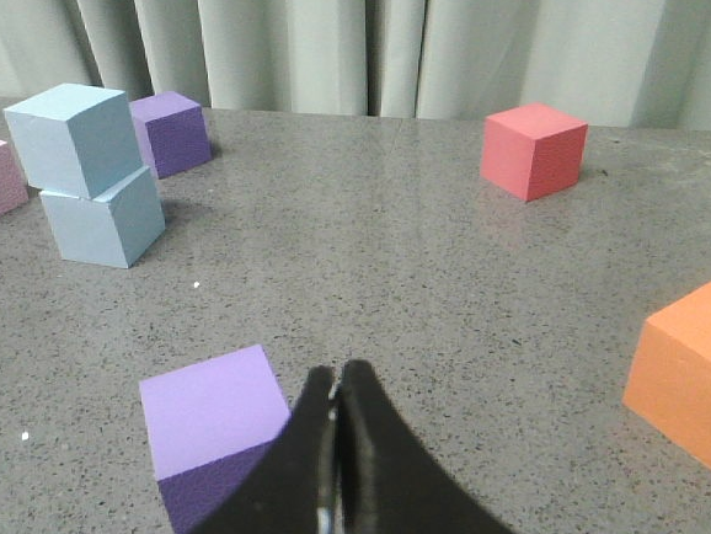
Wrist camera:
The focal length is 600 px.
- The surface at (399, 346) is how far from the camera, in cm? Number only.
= 39.5
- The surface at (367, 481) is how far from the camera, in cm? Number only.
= 7.8
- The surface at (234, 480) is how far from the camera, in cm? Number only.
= 26.6
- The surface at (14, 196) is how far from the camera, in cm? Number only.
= 54.5
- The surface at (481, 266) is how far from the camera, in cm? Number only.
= 46.3
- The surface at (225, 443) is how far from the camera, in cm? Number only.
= 26.2
